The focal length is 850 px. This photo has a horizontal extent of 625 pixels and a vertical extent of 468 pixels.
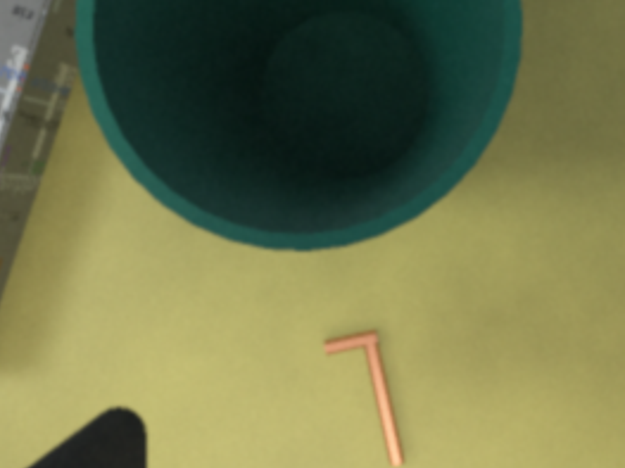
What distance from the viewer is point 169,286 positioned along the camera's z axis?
0.253 meters

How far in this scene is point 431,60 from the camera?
222mm

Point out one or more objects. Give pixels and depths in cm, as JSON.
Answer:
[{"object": "hex key", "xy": [379, 386], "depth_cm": 24.3}, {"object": "cup", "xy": [298, 27], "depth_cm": 24.1}]

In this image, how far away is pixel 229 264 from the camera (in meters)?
0.251

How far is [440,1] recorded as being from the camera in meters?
0.186

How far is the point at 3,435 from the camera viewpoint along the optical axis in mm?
261

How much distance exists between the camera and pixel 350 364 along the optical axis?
248mm

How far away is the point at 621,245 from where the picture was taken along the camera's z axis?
23.7 centimetres

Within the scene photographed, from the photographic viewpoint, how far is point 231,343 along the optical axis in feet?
0.826
